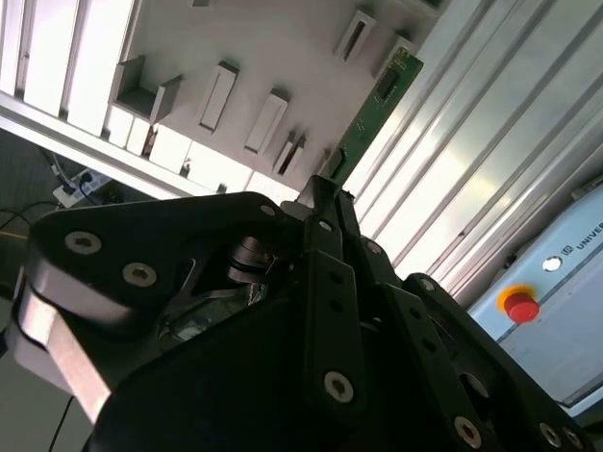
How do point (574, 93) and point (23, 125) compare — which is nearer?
point (574, 93)

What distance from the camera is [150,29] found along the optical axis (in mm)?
300

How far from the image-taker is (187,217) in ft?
0.307

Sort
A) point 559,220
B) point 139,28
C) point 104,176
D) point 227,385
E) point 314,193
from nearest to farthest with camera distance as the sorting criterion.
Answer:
point 227,385 < point 314,193 < point 139,28 < point 559,220 < point 104,176

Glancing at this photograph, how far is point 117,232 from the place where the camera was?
0.078 metres

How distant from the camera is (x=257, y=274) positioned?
0.366ft

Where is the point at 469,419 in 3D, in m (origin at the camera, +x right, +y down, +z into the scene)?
(0.030, 0.035, 0.068)

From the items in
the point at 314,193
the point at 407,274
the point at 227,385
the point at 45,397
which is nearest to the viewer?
the point at 227,385

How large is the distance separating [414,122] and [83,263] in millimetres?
316

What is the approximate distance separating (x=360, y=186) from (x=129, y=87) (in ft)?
0.720

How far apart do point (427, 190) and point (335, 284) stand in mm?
305

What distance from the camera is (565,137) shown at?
0.334 metres

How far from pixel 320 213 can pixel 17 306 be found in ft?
0.284

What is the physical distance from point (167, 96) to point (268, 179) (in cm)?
11.8

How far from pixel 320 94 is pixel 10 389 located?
5.551ft

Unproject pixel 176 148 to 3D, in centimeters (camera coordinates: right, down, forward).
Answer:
(-11.8, -7.3, 35.9)

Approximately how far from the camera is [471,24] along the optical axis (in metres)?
0.293

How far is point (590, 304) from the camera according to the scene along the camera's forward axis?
38.8 centimetres

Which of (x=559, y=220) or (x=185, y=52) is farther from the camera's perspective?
(x=559, y=220)

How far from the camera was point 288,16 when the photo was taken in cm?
29.0

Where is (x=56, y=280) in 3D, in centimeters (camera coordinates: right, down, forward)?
(-4.3, 1.0, 6.6)

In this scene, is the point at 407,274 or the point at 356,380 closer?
the point at 356,380

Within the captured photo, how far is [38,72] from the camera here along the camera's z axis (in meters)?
0.329
